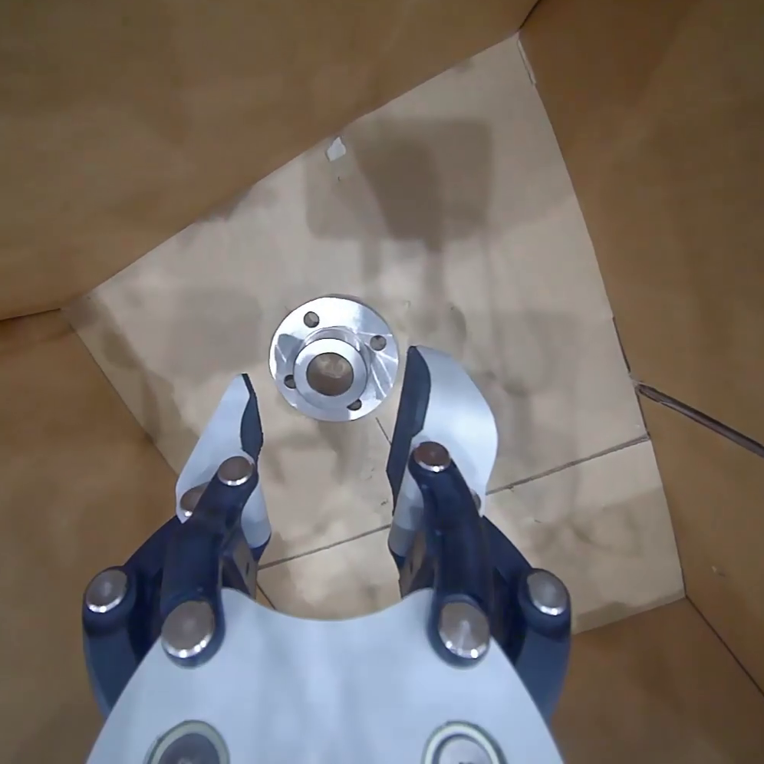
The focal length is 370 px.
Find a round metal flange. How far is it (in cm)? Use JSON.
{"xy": [331, 369], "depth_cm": 16.0}
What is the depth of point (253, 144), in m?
0.12
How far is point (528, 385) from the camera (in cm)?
17.0
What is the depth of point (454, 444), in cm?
8.5
